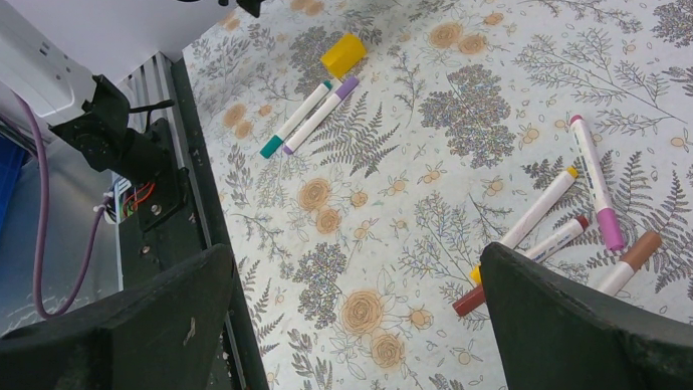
From which side of the photo should a sideways-moving cover start so that the brown end cap located at 648,243 stays visible longer than the yellow block located at 347,52, left or right?
Left.
Viewed upside down, would the brown end cap located at 648,243 look higher in the photo than the teal marker located at 323,88?
Yes.
To touch the brown end cap located at 648,243 and then the teal marker located at 323,88, should the gripper travel to the right or left?
Left.
If you cropped rows off the top of the photo one at a time, which of the yellow block located at 347,52 or the brown end cap located at 648,243 would disappear first?
The yellow block.
For which would a laser rangefinder at the camera measure a longer light flight time: the brown end cap located at 648,243 or the yellow block located at 347,52?
The yellow block.
